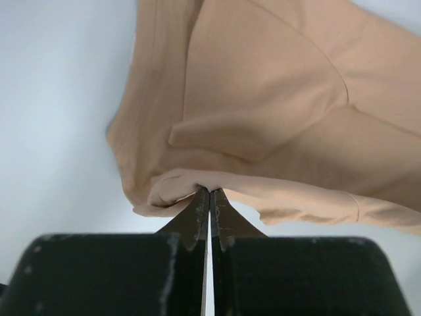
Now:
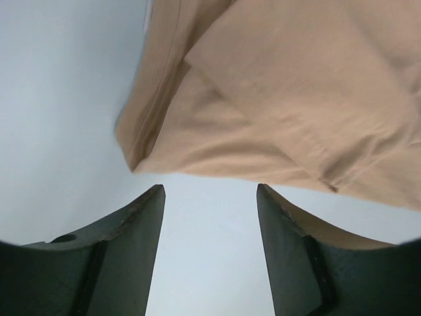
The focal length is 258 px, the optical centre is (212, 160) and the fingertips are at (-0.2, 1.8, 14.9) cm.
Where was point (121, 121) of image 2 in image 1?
[112, 128]
